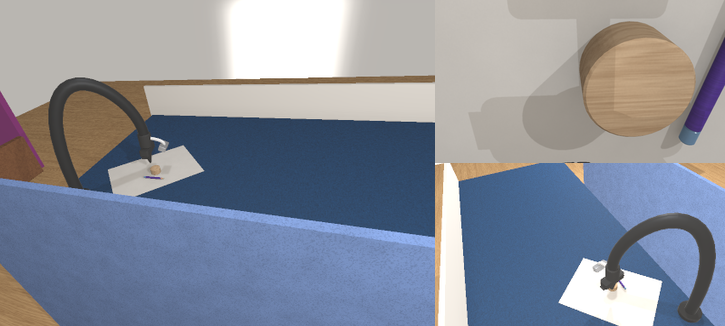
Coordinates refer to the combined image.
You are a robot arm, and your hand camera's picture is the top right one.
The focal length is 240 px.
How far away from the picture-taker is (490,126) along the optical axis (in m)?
0.13

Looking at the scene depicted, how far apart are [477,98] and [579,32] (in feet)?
0.20

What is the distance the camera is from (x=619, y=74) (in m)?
0.09

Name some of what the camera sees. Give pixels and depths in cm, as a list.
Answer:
- cylinder (635, 80): 9.3 cm
- pen (705, 99): 12.2 cm

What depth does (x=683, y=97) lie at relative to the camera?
0.10 meters

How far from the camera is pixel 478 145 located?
0.14 m

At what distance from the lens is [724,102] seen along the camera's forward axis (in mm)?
134

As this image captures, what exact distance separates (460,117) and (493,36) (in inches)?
1.96

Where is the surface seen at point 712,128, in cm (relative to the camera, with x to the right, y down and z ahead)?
(7.8, 2.8, 14.2)

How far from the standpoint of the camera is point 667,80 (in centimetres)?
9.4

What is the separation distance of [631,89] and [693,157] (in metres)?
0.09

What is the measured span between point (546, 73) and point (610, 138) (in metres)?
0.06

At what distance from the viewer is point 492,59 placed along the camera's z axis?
114 millimetres

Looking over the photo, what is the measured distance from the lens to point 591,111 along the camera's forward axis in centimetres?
9.8

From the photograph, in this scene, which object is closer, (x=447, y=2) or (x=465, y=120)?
(x=447, y=2)

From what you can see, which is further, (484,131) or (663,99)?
(484,131)

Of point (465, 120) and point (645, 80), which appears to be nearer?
point (645, 80)

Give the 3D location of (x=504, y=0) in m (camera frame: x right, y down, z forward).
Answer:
(-0.032, -0.034, 0.102)
